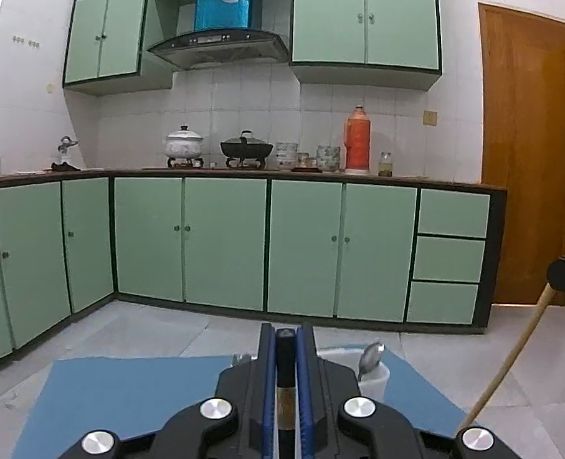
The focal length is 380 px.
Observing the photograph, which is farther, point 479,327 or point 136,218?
point 136,218

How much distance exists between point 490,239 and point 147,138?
7.390 feet

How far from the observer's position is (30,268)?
1417 millimetres

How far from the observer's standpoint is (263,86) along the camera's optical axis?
232.4cm

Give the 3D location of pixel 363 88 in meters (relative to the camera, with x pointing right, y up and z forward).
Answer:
(0.497, 0.869, 2.215)

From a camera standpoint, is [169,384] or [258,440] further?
[169,384]

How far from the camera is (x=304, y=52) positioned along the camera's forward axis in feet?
5.980

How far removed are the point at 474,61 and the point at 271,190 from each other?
155.5 centimetres

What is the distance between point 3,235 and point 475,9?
290.4 cm

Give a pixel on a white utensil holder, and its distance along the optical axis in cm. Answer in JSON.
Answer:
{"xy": [375, 382], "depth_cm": 33.2}

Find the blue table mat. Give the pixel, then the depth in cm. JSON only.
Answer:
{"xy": [136, 403], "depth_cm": 44.5}

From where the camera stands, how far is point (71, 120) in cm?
227.2

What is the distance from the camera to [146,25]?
199.2cm

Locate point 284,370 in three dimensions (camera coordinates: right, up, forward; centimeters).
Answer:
(0.1, -4.2, 10.8)

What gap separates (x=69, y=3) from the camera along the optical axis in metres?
1.988

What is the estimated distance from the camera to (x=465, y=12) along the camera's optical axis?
6.554ft

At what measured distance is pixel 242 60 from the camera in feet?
7.411

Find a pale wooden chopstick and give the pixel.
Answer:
[512, 360]

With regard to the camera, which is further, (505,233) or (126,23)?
(505,233)

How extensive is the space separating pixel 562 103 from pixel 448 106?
2.868ft
